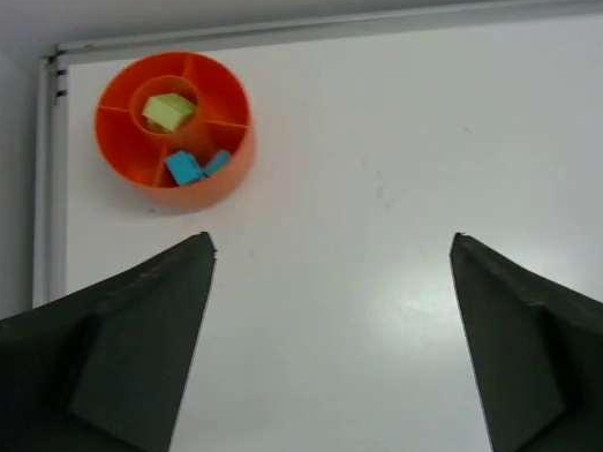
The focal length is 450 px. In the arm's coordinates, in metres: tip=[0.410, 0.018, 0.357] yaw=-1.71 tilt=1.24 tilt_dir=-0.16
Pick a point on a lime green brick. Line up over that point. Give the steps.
Lime green brick: at (168, 111)
Going straight down, the gripper lands at: (321, 328)
Error right in the picture ≈ -0.142 m
Error up in the picture ≈ 0.179 m
Picture right, in the arm's axes = (cos(yaw), sin(yaw)) = (cos(-1.71), sin(-1.71)) = (-0.139, -0.990)
Picture up, in the arm's axes = (-sin(yaw), cos(yaw)) = (0.990, -0.139)
Move = error right × picture right + error up × picture up = -0.142 × (-0.139, -0.990) + 0.179 × (0.990, -0.139) = (0.197, 0.116) m
Goal = tip + move = (0.410, 0.018) + (0.197, 0.116) = (0.607, 0.134) m
Length of the move = √(0.197² + 0.116²) = 0.229 m
Lined up already (within 0.02 m)? 0.229 ≥ 0.02, so no
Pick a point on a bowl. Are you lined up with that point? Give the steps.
Bowl: at (239, 159)
Going straight down, the gripper lands at: (321, 328)
Error right in the picture ≈ -0.084 m
Error up in the picture ≈ 0.154 m
Picture right, in the arm's axes = (cos(yaw), sin(yaw)) = (cos(-1.71), sin(-1.71)) = (-0.139, -0.990)
Picture up, in the arm's axes = (-sin(yaw), cos(yaw)) = (0.990, -0.139)
Move = error right × picture right + error up × picture up = -0.084 × (-0.139, -0.990) + 0.154 × (0.990, -0.139) = (0.164, 0.062) m
Goal = tip + move = (0.410, 0.018) + (0.164, 0.062) = (0.574, 0.080) m
Length of the move = √(0.164² + 0.062²) = 0.175 m
Lined up (within 0.02 m)? 0.175 ≥ 0.02, so no
